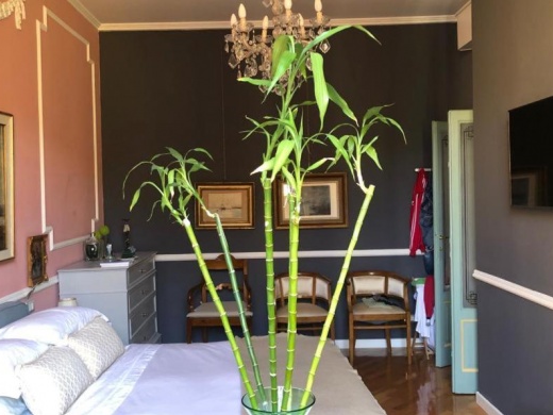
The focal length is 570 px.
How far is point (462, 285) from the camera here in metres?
4.32

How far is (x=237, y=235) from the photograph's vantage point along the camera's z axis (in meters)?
5.49

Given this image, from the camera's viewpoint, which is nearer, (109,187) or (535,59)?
(535,59)

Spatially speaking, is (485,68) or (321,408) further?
(485,68)

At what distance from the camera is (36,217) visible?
12.2 ft

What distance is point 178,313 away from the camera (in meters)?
5.49

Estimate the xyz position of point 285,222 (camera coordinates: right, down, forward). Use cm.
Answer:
(9, 15, 549)

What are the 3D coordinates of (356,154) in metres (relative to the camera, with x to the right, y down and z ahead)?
(0.17, -0.11, 1.21)

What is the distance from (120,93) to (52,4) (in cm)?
134

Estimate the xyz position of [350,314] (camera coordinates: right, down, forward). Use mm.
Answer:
(648, 939, 5004)

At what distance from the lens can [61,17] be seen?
4.32 meters

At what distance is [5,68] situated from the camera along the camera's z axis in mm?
3304

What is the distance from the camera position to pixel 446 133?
4901 millimetres

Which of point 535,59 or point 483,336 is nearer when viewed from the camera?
point 535,59

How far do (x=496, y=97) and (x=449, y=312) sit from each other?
6.80 feet

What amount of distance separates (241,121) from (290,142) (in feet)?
14.9

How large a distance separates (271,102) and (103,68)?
5.40 ft

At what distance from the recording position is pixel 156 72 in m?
5.45

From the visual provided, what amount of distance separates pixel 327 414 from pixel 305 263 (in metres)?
3.32

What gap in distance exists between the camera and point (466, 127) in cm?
431

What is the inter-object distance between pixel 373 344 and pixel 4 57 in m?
4.02

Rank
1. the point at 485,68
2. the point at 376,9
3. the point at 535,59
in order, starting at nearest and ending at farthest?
1. the point at 535,59
2. the point at 485,68
3. the point at 376,9

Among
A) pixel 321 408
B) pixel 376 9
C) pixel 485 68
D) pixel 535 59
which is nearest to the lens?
pixel 321 408
